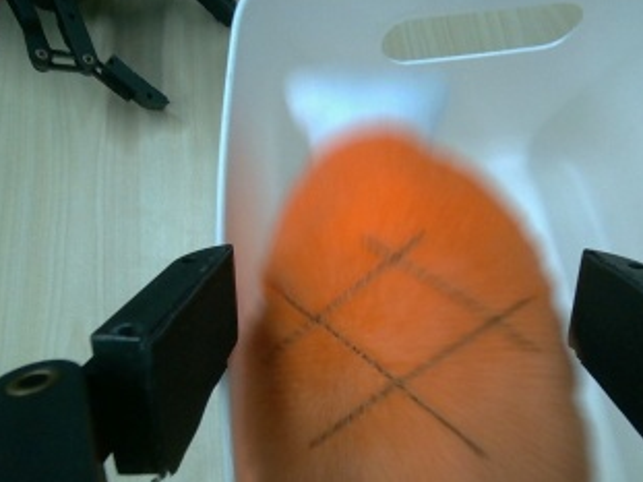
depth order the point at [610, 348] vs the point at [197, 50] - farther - the point at [197, 50]
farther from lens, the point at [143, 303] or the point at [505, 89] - the point at [505, 89]
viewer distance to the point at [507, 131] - 25.2 centimeters
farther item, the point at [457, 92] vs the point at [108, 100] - the point at [108, 100]
